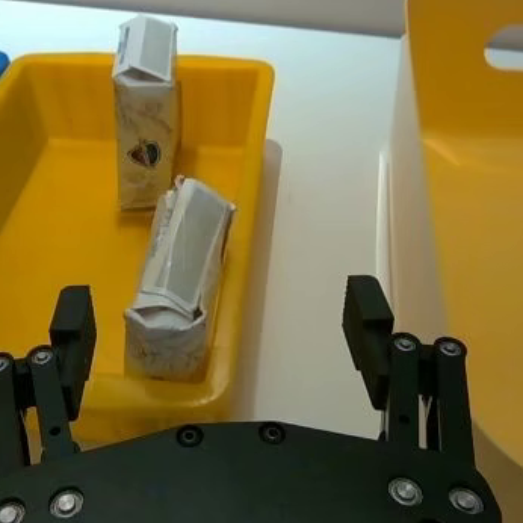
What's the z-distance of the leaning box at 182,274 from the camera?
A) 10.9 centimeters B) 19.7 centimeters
B
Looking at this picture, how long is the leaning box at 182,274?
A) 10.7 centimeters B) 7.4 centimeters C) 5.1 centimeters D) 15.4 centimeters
B
